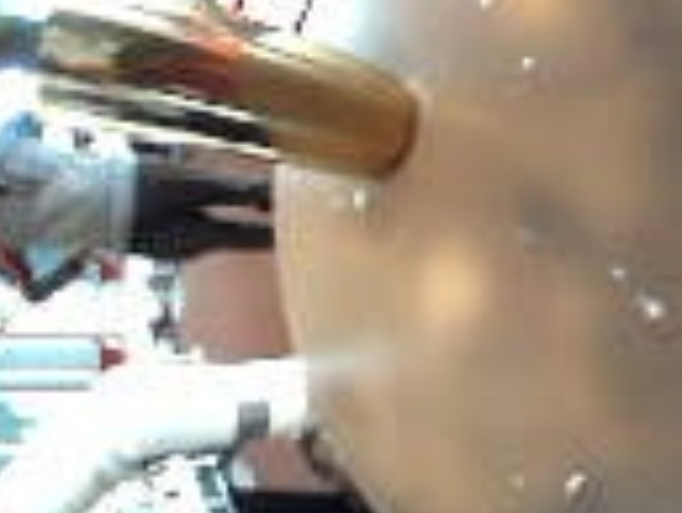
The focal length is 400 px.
Question: Is the point at (208, 129) at less than 20cm from the camera? (Y/N)
Answer: N

Question: The point at (436, 219) — depth?
Answer: Depth: 30.1cm.

Question: Depth of the point at (594, 367) from the viewer?
Answer: Estimated at 18.8cm.

Question: Which is closer: the point at (362, 277), the point at (108, 267)?
Answer: That would be the point at (362, 277).

Question: Hey, which is nearer the camera, the point at (208, 182) or the point at (489, 436)?
Answer: The nearer one is the point at (489, 436).

Question: How far is the point at (436, 219) away from the point at (208, 129)?
Answer: About 17.7cm apart.

